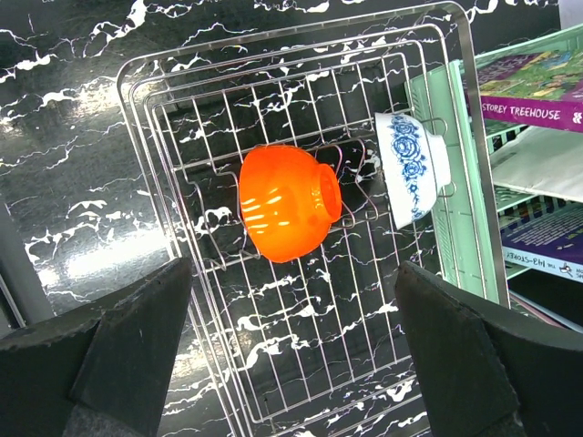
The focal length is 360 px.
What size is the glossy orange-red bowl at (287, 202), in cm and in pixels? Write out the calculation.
Real span: about 10.3 cm
Opposite edges: (287, 145), (293, 259)
Span in pixels = sqrt((293 - 287)^2 + (259 - 145)^2) = 114 px
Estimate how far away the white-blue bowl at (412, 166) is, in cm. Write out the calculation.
Real span: about 9.3 cm
Opposite edges: (405, 114), (425, 214)
Span in pixels = sqrt((425 - 405)^2 + (214 - 114)^2) = 102 px
Distance = focal length * real span / span in pixels = 360 * 9.3 / 102 = 32.8 cm
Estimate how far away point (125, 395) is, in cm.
9.3
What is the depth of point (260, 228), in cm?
29.2
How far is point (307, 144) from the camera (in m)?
0.408
